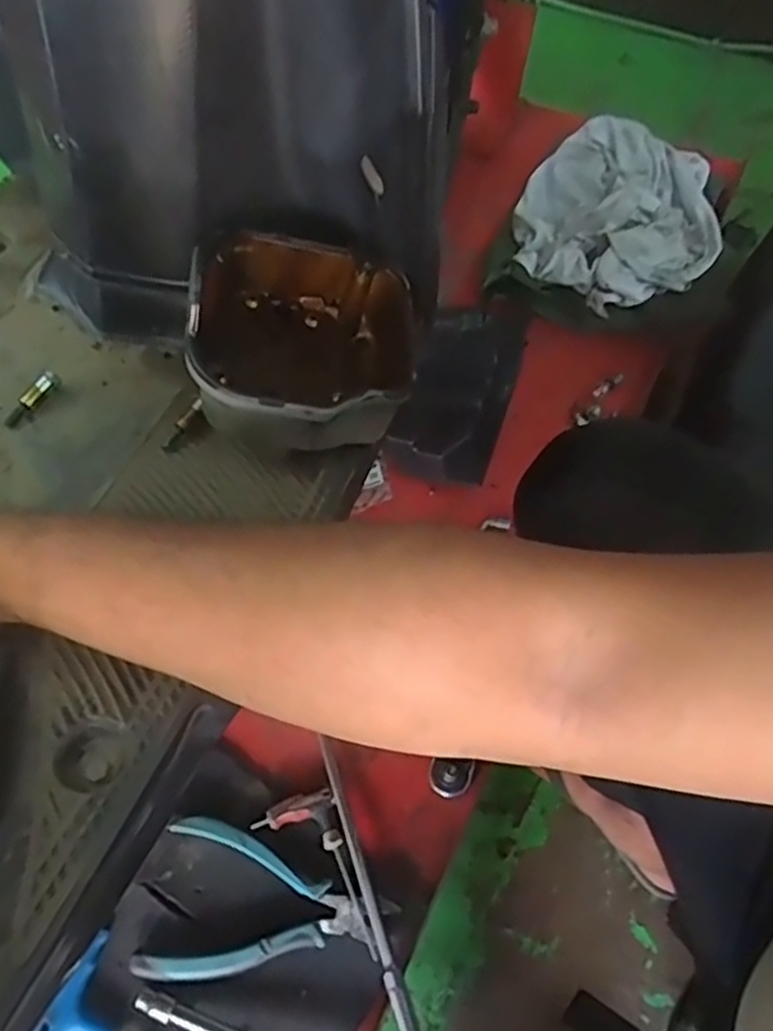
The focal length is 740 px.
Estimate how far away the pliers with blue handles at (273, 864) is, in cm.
53.9
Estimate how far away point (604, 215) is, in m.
0.780
